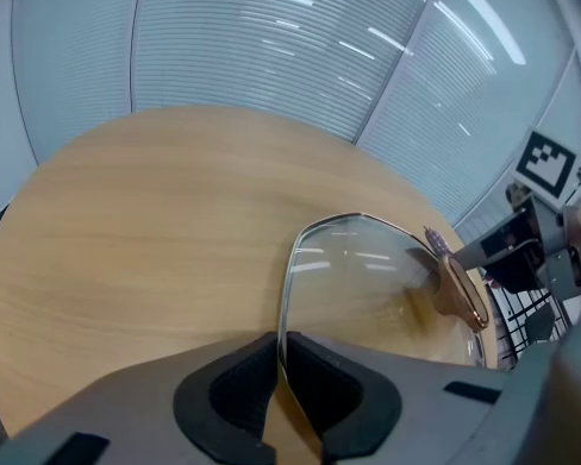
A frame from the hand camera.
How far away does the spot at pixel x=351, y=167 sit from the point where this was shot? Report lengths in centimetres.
43.8cm

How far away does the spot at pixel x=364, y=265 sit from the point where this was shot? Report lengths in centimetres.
18.3cm

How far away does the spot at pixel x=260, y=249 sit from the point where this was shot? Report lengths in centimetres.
15.8cm

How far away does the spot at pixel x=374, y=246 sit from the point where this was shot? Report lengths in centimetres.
21.3cm

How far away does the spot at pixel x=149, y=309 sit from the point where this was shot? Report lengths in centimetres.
9.0cm

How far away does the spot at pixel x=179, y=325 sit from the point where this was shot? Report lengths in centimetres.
9.2cm

